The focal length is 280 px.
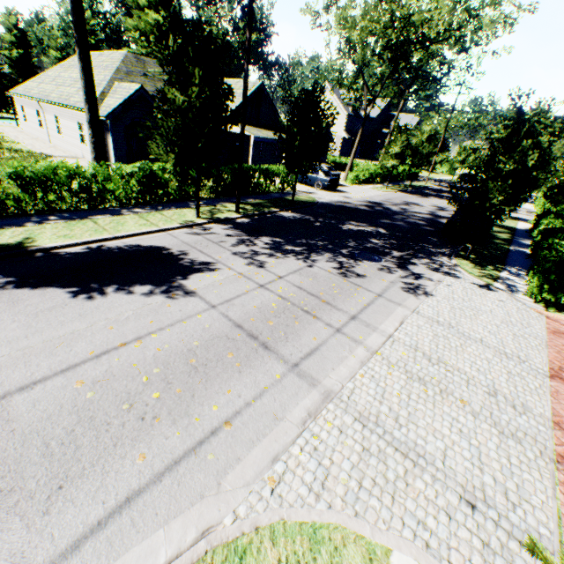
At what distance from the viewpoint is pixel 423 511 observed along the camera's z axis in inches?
148

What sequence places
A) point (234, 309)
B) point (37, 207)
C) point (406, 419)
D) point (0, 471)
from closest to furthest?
point (0, 471), point (406, 419), point (234, 309), point (37, 207)

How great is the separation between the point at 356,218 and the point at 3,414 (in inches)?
672

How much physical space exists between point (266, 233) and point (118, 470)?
1029 centimetres

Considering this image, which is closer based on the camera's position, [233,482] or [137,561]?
[137,561]

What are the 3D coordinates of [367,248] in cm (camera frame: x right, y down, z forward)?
(392, -155, 1287)

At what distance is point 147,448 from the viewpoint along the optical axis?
4000 millimetres

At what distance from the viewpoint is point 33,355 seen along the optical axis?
16.8 feet

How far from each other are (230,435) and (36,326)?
15.4 ft

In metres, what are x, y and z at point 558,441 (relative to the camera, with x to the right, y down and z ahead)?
(4.99, 2.89, 5.10)

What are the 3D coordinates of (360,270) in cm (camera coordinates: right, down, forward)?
(294, -41, 1050)

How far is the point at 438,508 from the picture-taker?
3.82 m

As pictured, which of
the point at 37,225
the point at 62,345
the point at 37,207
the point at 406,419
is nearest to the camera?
the point at 406,419

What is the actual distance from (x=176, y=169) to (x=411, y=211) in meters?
17.9

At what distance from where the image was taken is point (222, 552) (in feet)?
10.1

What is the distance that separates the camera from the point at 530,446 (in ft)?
16.2

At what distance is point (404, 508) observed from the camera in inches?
148

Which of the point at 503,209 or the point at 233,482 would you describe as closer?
the point at 233,482

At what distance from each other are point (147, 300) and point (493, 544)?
755 cm

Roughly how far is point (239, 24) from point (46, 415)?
8749 centimetres

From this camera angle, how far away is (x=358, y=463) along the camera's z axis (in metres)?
4.21

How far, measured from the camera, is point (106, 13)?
2227 inches

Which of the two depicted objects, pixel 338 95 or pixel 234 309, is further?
pixel 338 95
